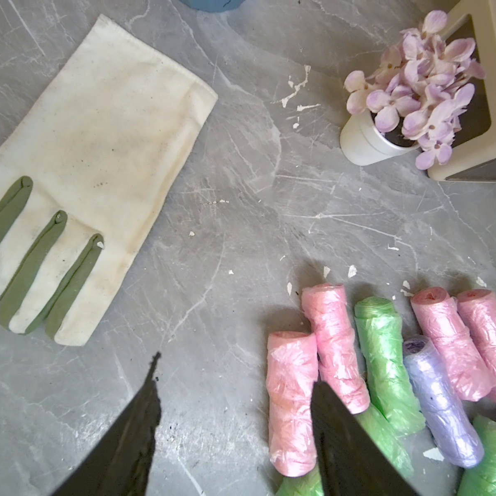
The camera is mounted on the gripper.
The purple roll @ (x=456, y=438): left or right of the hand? The purple roll @ (x=456, y=438)? right.
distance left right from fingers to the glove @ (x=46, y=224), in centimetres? It's 15.0cm to the left.
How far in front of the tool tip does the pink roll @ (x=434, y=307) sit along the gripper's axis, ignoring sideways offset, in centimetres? I'd say 14.9cm.
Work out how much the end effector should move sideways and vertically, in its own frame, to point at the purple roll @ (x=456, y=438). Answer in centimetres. Shift 20.5cm to the right and 17.7cm down.
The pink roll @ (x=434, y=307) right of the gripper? yep
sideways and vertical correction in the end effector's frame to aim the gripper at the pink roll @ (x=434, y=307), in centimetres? It's 19.5cm to the right and 8.6cm down in the gripper's frame.
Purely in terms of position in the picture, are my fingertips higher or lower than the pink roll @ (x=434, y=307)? In the picture, the fingertips appear lower than the pink roll @ (x=434, y=307).
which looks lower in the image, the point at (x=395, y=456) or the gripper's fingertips The point at (x=395, y=456) is lower in the image.
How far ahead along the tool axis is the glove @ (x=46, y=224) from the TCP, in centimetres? 14.3cm in the pointing direction.
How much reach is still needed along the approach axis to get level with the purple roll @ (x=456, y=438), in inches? Around 3.4in to go.
